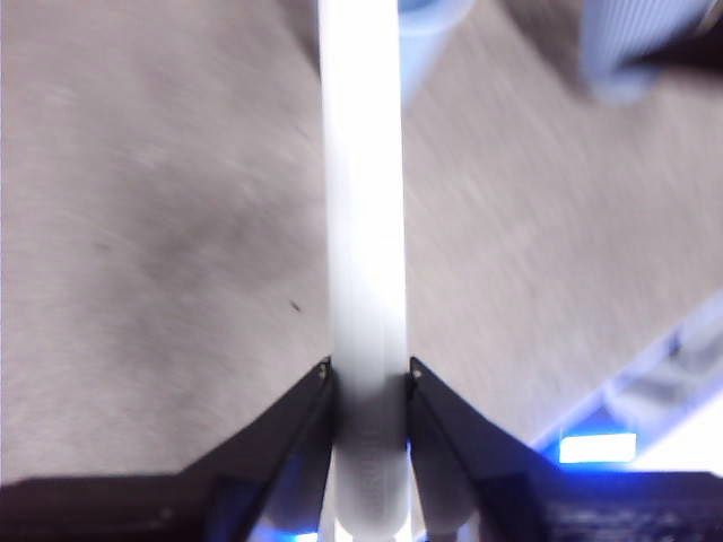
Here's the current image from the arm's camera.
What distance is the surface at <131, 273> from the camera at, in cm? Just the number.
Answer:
31.2
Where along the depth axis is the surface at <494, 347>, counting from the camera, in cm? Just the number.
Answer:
32.4
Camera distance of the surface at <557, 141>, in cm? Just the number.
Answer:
37.0
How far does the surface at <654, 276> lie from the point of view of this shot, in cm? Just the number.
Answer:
35.0
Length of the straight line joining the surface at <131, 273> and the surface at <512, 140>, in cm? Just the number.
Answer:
26.9
